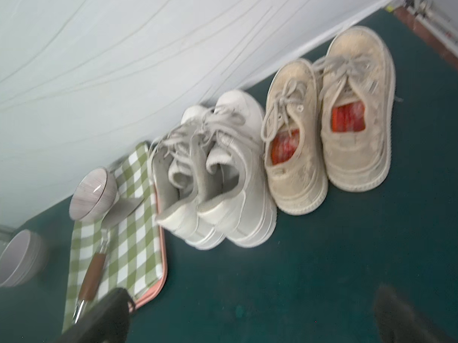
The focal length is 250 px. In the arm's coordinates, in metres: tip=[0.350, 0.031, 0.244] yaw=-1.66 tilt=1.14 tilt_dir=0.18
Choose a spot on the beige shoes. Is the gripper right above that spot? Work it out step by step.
Beige shoes: pixel (302, 173)
Spot straight below the gripper: (356, 334)
Error right in the picture ~ -0.016 m
Error up in the picture ~ 0.155 m
Picture right, in the arm's axes = (cos(yaw), sin(yaw)) = (cos(-1.66), sin(-1.66)) = (-0.089, -0.996)
Picture up, in the arm's axes = (-sin(yaw), cos(yaw)) = (0.996, -0.089)
Move = error right * picture right + error up * picture up = -0.016 * (-0.089, -0.996) + 0.155 * (0.996, -0.089) = (0.156, 0.002) m
New position = tip + move = (0.350, 0.031) + (0.156, 0.002) = (0.506, 0.033) m
Distance to move = sqrt(0.156**2 + 0.002**2) = 0.156 m
Lined up (within 0.02 m)? 0.156 >= 0.02, so no
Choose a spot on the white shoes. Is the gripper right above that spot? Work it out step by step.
White shoes: pixel (231, 204)
Spot straight below the gripper: (356, 334)
Error right in the picture ~ -0.095 m
Error up in the picture ~ 0.119 m
Picture right, in the arm's axes = (cos(yaw), sin(yaw)) = (cos(-1.66), sin(-1.66)) = (-0.089, -0.996)
Picture up, in the arm's axes = (-sin(yaw), cos(yaw)) = (0.996, -0.089)
Move = error right * picture right + error up * picture up = -0.095 * (-0.089, -0.996) + 0.119 * (0.996, -0.089) = (0.127, 0.084) m
New position = tip + move = (0.350, 0.031) + (0.127, 0.084) = (0.477, 0.115) m
Distance to move = sqrt(0.127**2 + 0.084**2) = 0.152 m
Lined up (within 0.02 m)? 0.152 >= 0.02, so no
